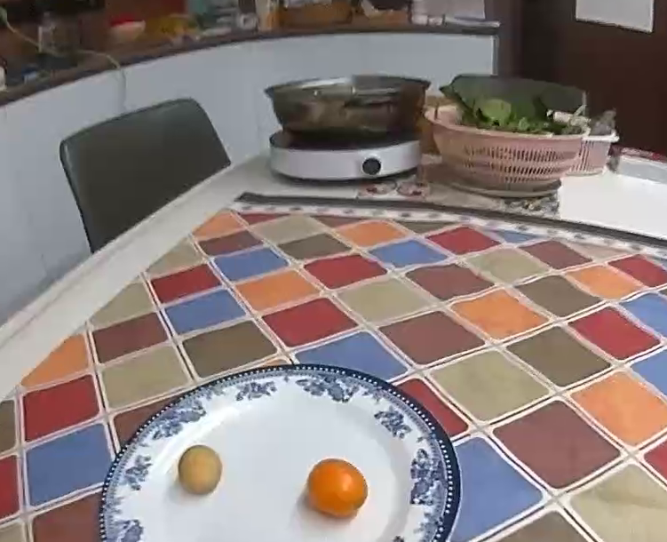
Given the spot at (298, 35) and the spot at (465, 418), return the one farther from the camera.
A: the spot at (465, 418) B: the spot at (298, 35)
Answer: B
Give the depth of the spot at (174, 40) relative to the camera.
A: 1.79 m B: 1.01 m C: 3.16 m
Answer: A
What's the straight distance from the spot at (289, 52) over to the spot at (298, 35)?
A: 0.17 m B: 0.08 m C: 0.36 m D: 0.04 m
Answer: B
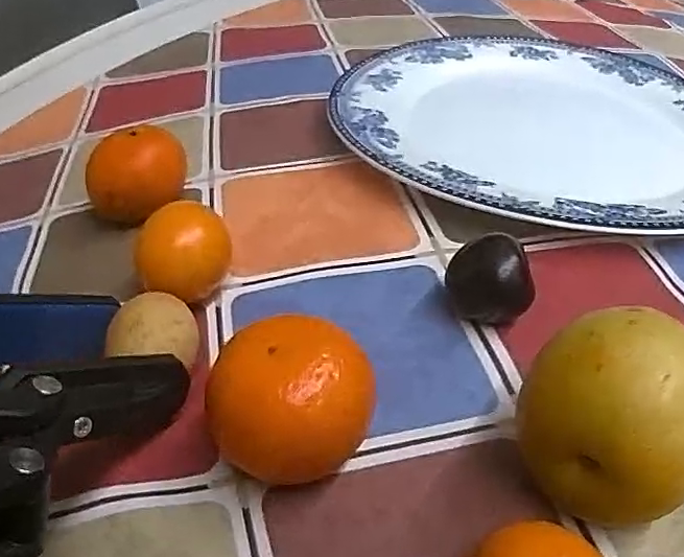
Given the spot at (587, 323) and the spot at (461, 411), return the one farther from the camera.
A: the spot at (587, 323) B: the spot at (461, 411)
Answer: B
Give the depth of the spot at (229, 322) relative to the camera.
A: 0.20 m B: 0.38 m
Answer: A
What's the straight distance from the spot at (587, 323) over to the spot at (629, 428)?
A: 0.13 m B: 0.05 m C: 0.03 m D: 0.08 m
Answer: C
